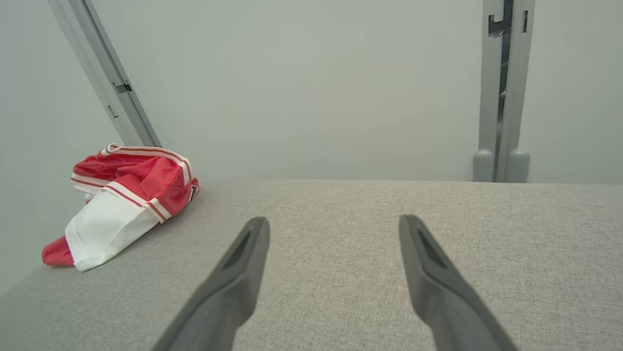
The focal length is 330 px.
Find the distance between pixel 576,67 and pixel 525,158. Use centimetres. Just about 18.8 cm.
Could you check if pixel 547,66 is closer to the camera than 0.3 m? no
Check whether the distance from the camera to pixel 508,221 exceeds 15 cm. yes
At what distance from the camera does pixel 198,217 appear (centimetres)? Around 45.3 cm.
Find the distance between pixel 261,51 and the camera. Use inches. Estimated at 31.6 in.
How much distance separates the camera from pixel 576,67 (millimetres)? Roughly 566 mm from the viewpoint.
